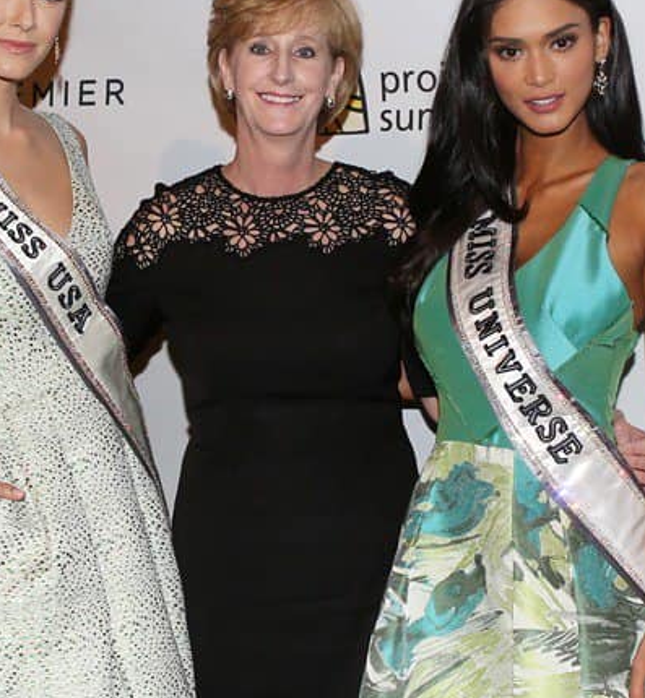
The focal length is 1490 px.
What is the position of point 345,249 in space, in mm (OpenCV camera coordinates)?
(29, -128, 1925)

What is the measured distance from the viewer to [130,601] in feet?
6.01

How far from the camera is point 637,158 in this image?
1795 millimetres

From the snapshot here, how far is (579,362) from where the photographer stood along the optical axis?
1.73 m

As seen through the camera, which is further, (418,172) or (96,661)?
(418,172)

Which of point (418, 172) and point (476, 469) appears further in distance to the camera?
point (418, 172)

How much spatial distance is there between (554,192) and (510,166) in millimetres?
118

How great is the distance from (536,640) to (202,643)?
50cm

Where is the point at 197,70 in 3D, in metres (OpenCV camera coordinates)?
(-0.20, -0.45, 2.43)

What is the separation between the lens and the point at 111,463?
6.13 ft

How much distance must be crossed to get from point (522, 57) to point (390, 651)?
2.35 feet

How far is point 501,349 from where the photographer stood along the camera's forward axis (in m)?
1.73

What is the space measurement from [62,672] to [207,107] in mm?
1035

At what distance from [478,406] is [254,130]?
1.60 feet

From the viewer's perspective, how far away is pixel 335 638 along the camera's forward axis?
1.92m

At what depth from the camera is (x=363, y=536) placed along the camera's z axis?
6.28 feet

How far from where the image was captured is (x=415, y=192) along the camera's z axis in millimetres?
1962

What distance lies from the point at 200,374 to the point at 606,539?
0.58 m

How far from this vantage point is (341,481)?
1.91 metres

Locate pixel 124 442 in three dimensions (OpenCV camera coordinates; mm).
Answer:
(-255, 120, 1902)
